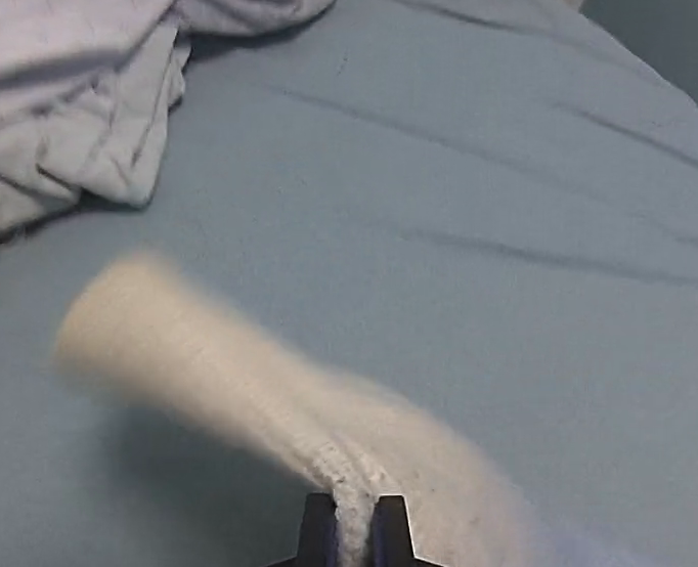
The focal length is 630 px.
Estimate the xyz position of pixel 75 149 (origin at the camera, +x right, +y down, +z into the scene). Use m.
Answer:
(-0.153, -0.078, 0.327)

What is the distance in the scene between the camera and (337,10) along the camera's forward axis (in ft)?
1.753

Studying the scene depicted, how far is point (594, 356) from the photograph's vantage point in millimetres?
369

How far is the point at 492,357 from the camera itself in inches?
13.87

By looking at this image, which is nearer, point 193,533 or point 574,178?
point 193,533

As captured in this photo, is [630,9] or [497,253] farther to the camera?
[630,9]

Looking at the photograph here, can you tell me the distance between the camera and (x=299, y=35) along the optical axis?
1.634 feet

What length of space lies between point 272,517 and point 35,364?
0.142 meters

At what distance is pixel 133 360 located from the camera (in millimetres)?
163

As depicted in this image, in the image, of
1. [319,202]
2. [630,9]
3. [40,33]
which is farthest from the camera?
[630,9]

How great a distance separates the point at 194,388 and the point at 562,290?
297 mm

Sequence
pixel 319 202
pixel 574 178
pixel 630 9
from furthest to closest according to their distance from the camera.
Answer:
pixel 630 9
pixel 574 178
pixel 319 202

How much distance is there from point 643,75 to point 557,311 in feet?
1.276

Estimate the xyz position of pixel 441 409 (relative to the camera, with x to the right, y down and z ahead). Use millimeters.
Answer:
(49, 66, 326)

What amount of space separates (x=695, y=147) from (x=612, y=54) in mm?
144

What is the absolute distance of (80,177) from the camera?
1.081 ft

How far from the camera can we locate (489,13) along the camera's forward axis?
597 mm

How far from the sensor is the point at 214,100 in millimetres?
428

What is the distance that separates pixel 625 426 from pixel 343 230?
208 mm

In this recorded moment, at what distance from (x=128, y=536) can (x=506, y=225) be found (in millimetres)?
302

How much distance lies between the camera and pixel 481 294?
37.7 centimetres

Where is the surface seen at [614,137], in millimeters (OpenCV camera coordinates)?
(234, -134, 518)

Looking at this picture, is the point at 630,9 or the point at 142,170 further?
the point at 630,9
